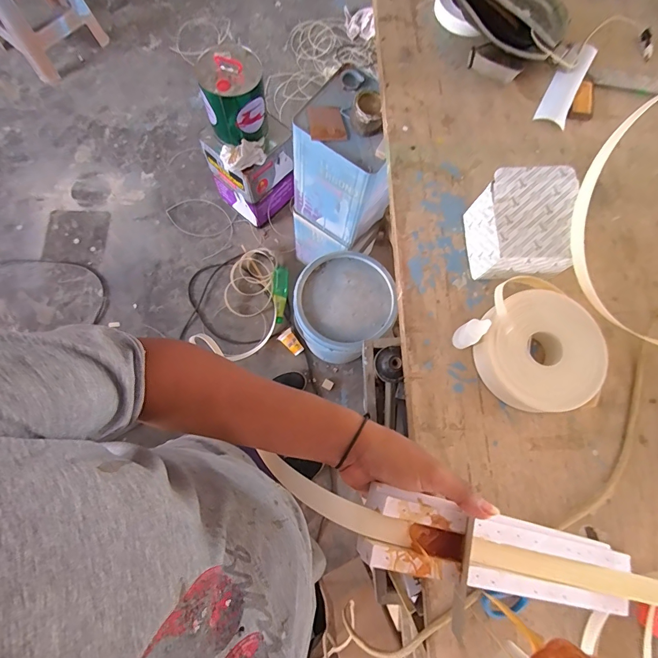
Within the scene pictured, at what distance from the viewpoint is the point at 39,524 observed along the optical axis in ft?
0.565

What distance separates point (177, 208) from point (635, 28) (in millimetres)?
1494

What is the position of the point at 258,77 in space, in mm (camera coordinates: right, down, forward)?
(-203, -726, 1069)

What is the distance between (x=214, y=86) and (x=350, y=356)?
970 millimetres

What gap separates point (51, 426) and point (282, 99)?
192.5 centimetres

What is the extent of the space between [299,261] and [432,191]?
0.875 m

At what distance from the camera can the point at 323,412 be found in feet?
1.069

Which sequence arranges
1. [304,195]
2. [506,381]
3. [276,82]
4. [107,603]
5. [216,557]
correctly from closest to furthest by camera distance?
1. [107,603]
2. [216,557]
3. [506,381]
4. [304,195]
5. [276,82]

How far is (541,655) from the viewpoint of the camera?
0.133 m

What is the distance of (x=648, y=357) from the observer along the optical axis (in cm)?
57.9

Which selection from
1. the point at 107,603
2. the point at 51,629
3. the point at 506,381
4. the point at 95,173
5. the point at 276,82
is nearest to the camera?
the point at 51,629

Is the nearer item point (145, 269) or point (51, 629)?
point (51, 629)

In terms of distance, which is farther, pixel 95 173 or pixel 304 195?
pixel 95 173

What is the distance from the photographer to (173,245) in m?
1.508

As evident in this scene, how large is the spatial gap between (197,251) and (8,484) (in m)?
1.441

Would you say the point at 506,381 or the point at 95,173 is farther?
the point at 95,173

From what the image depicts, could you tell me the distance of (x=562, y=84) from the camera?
714 mm

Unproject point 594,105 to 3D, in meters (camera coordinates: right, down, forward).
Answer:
(0.503, -0.424, 0.702)

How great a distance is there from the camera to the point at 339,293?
109.5cm

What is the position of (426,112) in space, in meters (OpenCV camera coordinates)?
(0.182, -0.406, 0.695)

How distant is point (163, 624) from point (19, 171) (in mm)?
2027

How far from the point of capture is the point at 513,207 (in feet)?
1.772

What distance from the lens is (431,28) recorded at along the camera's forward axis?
2.440 ft
